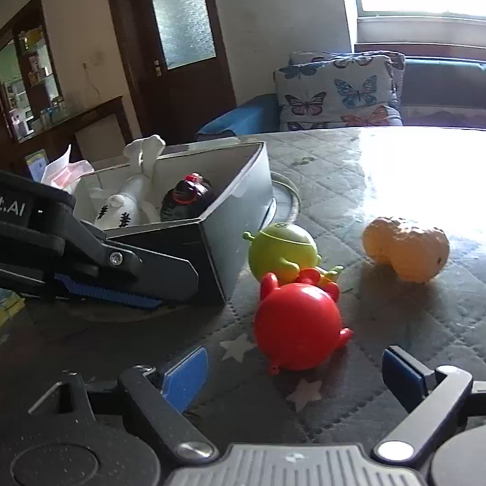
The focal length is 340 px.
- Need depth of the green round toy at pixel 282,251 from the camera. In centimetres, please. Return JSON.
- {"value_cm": 22.5}
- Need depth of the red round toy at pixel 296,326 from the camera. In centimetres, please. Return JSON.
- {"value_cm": 17.5}
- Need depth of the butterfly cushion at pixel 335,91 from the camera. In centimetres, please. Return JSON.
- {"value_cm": 147.9}
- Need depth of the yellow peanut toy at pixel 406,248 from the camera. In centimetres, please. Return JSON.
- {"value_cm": 22.3}
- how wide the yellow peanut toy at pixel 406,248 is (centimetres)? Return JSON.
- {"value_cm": 4.0}
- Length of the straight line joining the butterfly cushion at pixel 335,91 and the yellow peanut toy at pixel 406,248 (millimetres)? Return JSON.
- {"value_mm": 1513}
